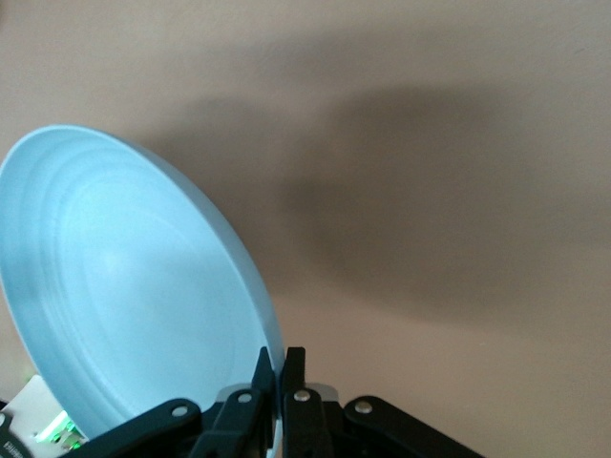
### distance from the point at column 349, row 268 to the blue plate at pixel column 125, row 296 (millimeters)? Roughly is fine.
216

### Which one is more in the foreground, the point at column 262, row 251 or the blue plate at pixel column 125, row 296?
blue plate at pixel column 125, row 296

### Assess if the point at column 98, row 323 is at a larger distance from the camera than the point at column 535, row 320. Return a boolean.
false

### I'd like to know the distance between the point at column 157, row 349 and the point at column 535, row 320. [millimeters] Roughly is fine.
298

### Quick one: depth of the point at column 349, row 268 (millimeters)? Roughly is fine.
363

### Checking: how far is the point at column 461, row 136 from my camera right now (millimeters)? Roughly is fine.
268

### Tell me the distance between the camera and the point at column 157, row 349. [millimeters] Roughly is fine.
204

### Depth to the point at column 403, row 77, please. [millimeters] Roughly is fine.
264

